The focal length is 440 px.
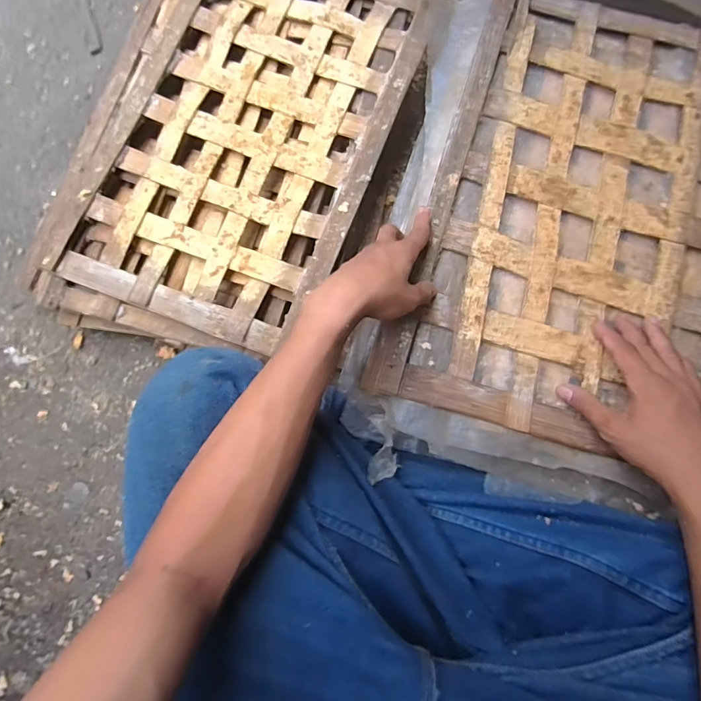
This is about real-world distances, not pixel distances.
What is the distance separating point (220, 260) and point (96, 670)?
14.85 inches

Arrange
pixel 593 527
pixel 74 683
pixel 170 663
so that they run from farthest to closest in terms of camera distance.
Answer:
pixel 593 527 → pixel 170 663 → pixel 74 683

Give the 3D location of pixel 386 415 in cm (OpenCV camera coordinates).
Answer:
(3.2, 6.0, 45.1)

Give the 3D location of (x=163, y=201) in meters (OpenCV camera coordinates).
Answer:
(-0.240, -0.192, 0.521)

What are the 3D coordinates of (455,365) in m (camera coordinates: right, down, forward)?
(0.103, 0.010, 0.461)

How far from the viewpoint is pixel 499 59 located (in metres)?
0.51

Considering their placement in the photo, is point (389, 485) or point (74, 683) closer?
point (74, 683)

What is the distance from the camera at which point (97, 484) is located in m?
0.53

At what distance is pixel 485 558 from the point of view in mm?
455

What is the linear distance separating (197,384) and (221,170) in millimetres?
320

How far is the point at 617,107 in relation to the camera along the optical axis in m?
0.52

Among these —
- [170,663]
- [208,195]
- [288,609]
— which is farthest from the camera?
[208,195]

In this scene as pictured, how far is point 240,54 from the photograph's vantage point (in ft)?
1.77

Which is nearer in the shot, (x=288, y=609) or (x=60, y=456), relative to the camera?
(x=288, y=609)

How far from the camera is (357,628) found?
37.3 centimetres

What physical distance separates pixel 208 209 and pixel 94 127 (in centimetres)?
19.4

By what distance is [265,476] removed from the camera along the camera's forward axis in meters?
0.32

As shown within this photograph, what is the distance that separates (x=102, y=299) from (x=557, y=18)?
66.1cm

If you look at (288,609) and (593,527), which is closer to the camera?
(288,609)

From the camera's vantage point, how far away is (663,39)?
1.722 feet

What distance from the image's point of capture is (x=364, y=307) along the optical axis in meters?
0.36

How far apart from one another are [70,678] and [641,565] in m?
0.43

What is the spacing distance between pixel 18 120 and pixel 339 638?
2.585 feet
